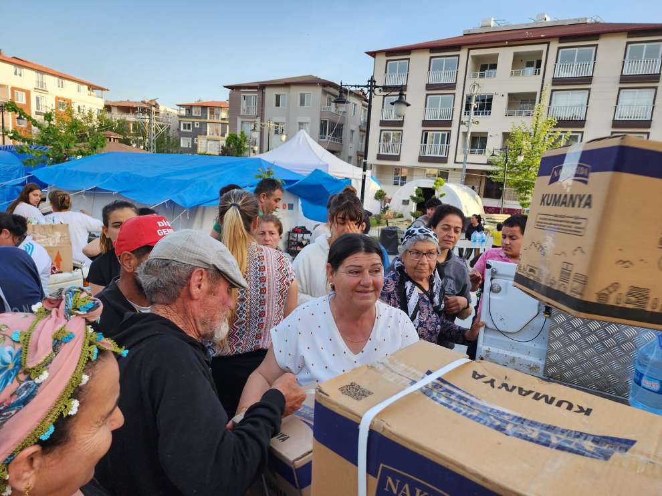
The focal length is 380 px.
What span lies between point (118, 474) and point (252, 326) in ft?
4.19

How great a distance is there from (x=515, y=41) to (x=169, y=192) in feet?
103

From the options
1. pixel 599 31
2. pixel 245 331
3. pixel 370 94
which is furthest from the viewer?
pixel 599 31

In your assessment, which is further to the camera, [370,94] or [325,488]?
[370,94]

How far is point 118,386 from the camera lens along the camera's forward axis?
1.06 m

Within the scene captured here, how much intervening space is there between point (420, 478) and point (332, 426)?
0.25 metres

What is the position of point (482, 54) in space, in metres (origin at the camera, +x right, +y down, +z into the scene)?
(12.80, -16.38, 31.97)

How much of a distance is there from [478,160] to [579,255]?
34453mm

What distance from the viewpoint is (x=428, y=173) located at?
34594 mm

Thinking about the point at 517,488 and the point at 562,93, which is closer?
the point at 517,488

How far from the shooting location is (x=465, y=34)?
36000mm

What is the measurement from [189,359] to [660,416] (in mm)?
1401

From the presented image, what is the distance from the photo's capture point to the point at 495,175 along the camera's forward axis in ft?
83.1

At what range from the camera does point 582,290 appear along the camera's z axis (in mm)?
1085

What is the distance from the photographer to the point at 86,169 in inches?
490

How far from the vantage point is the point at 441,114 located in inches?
1315

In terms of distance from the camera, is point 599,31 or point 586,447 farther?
point 599,31

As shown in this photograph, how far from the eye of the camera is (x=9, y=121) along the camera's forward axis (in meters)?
44.4

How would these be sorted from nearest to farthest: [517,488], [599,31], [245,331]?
[517,488] → [245,331] → [599,31]

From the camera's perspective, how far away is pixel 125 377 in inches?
49.6

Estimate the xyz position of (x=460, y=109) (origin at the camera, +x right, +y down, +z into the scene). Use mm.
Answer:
(11123, -11957, 32531)

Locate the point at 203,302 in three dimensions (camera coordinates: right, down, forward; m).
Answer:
(-0.52, 0.22, 1.55)

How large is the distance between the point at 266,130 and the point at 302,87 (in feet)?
21.3
